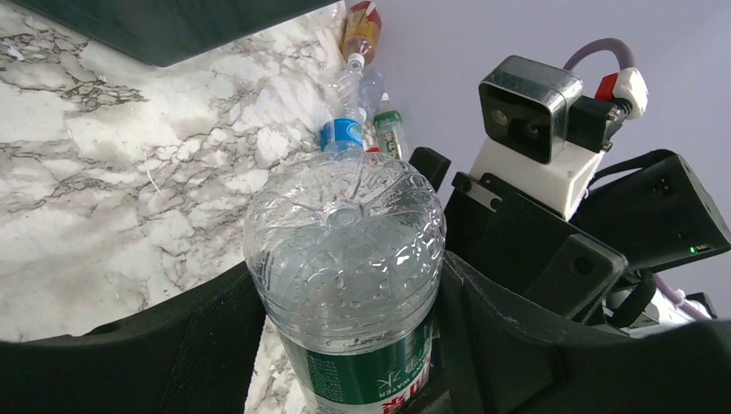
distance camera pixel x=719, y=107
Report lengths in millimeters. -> ~639 mm
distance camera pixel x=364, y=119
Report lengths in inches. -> ~26.9 in
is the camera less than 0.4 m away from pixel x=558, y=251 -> Yes
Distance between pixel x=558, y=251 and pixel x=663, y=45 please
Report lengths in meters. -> ~0.726 m
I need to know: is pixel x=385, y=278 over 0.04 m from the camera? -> Yes
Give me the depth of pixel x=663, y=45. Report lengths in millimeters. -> ~658 mm
